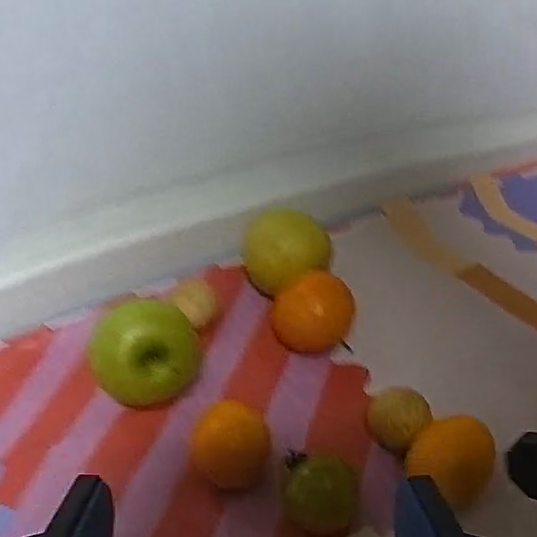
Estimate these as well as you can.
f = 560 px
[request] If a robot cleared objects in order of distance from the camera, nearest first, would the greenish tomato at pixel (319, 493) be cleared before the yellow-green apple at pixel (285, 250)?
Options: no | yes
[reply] yes
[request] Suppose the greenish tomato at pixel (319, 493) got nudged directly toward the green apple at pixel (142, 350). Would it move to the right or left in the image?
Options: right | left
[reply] left
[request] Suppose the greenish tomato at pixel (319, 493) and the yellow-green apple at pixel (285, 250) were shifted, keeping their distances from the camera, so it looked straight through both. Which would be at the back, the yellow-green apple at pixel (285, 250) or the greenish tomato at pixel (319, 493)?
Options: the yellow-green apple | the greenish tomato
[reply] the yellow-green apple
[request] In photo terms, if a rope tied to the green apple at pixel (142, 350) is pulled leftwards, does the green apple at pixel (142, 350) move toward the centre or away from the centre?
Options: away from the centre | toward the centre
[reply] away from the centre
